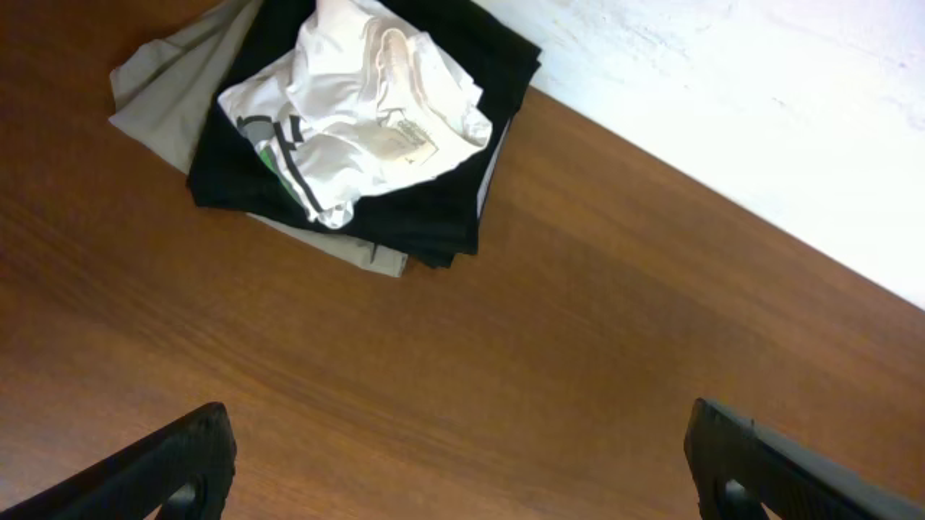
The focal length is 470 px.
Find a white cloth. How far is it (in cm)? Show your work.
Location: (362, 122)
Edge pixels: (276, 174), (436, 46)
Apparent size = √((436 - 276)² + (174 - 46)²) = 205 px
Physical size ≈ 17.8 cm
Distance from the camera = focal length × physical size / apparent size = 470 × 17.8 / 205 = 40.8 cm
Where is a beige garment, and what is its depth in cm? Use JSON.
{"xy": [165, 81], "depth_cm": 40.6}
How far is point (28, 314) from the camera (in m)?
0.37
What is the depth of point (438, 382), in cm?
44.2
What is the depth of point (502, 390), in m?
0.46
